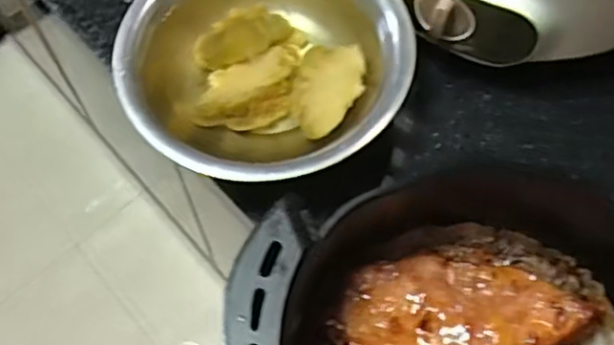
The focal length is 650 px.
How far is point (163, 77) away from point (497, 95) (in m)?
0.28

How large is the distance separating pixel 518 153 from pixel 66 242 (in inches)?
40.27

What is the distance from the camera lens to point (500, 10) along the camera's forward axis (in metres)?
0.50

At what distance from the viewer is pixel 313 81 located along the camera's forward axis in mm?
515

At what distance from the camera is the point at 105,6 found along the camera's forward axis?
59.7 centimetres

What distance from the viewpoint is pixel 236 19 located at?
0.55m

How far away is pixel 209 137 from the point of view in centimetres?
52.0

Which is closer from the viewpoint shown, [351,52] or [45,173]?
[351,52]

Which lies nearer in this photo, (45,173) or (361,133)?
(361,133)

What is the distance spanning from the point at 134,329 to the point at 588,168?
0.98m

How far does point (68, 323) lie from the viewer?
4.145ft

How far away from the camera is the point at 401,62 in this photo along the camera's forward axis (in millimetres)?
496

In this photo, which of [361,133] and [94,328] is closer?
[361,133]

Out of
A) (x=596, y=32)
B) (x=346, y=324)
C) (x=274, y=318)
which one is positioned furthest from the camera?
(x=596, y=32)

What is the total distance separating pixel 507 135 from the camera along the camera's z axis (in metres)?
0.55

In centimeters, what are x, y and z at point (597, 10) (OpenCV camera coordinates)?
(21.9, -12.2, 49.4)

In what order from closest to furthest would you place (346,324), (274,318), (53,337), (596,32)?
(274,318) < (346,324) < (596,32) < (53,337)

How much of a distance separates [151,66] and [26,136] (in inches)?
40.15

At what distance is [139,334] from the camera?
1276mm

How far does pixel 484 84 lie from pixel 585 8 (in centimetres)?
10.7

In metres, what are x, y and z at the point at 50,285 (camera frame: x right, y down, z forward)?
(-0.506, 0.221, 1.286)

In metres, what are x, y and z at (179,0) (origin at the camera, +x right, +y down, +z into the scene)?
(-0.107, -0.144, 0.535)

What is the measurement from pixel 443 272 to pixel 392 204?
0.07 metres
